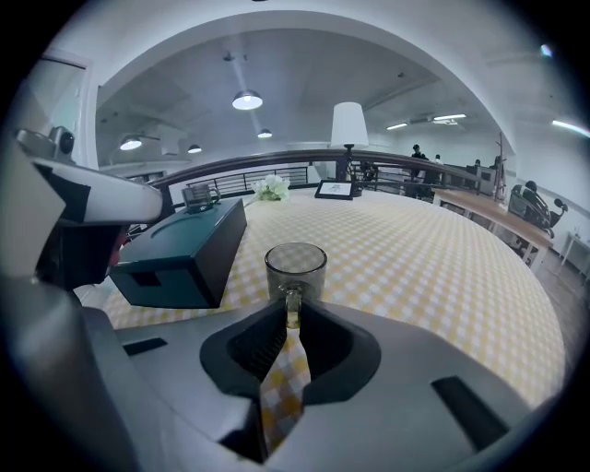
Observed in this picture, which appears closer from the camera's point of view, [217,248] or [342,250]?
[217,248]

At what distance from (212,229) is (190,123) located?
5273mm

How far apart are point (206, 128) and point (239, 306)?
17.560ft

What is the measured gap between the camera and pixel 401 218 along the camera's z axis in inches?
11.73

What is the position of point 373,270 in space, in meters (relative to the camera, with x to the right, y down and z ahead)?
(0.097, 0.049, 0.154)

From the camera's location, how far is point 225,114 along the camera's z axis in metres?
3.11

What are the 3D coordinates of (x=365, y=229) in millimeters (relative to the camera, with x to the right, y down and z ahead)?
(141, -5, 262)

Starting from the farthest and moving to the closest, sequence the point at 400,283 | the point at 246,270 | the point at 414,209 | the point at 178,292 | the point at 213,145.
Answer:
the point at 213,145
the point at 414,209
the point at 246,270
the point at 400,283
the point at 178,292

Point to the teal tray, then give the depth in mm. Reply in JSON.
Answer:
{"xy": [183, 248], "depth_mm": 107}

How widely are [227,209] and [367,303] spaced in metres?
0.23

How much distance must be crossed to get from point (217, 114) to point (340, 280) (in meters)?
5.12

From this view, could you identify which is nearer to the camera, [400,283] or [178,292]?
[178,292]

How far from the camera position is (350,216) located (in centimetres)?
33.4

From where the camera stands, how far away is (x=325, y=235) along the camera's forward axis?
248 mm

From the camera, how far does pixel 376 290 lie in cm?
12.7

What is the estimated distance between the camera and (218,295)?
124 millimetres

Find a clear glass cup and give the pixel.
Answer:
[296, 268]

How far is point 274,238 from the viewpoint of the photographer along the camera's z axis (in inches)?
9.99

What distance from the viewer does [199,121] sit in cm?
297.6

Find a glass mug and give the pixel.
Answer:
(199, 195)
